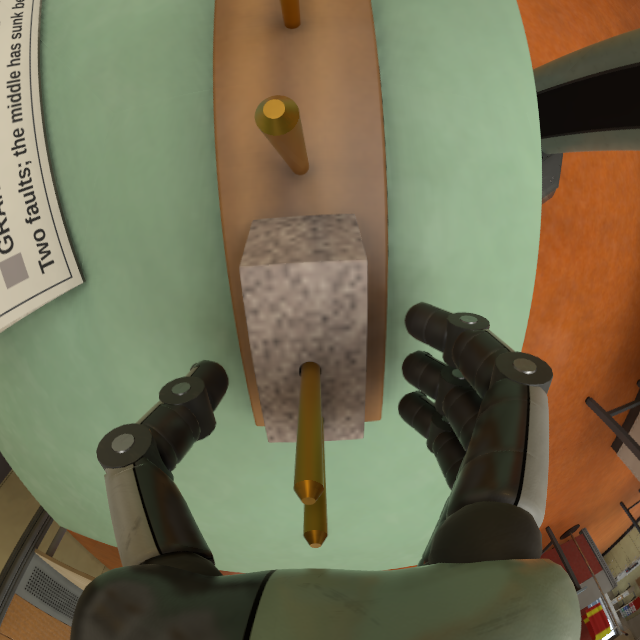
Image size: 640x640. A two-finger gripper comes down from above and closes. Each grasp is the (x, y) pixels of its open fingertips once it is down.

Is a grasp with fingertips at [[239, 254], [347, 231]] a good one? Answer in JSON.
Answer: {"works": false, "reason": "finger_hits_object"}

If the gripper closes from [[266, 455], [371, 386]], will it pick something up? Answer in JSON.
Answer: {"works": true}

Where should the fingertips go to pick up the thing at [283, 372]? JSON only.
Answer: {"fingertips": [[233, 416], [384, 396]]}

